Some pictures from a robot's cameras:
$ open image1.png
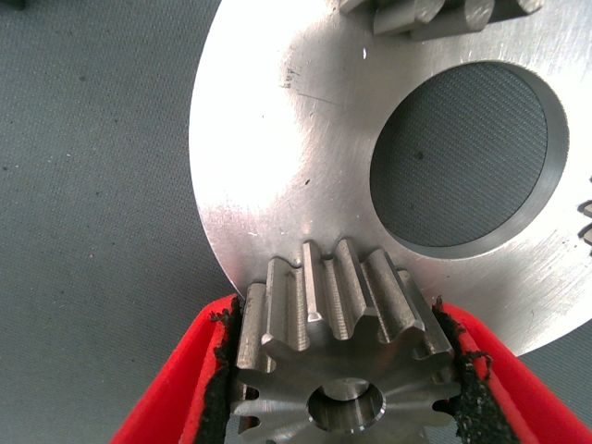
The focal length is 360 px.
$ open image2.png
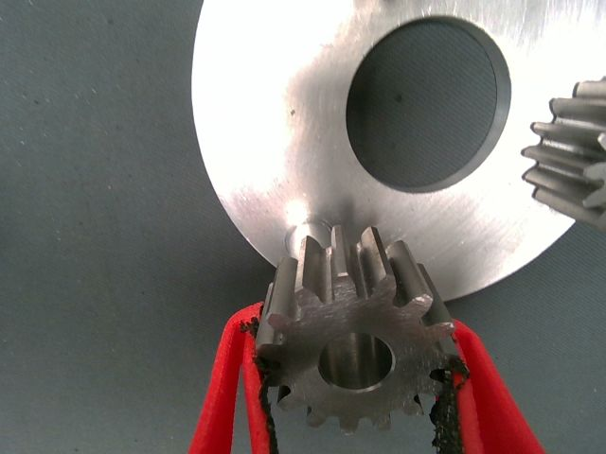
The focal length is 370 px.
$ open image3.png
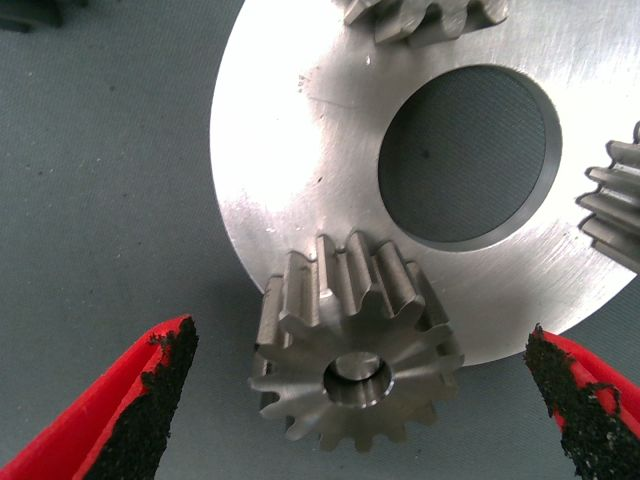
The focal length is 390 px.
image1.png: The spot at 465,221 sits 10 cm from the camera.
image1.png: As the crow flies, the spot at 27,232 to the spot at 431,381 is 11 cm.
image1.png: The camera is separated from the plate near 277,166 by 9 cm.
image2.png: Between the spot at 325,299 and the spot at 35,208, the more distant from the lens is the spot at 35,208.
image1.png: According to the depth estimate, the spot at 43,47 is 8 cm from the camera.
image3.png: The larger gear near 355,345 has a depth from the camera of 9 cm.
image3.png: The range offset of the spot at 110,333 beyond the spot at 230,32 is 3 cm.
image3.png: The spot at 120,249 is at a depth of 12 cm.
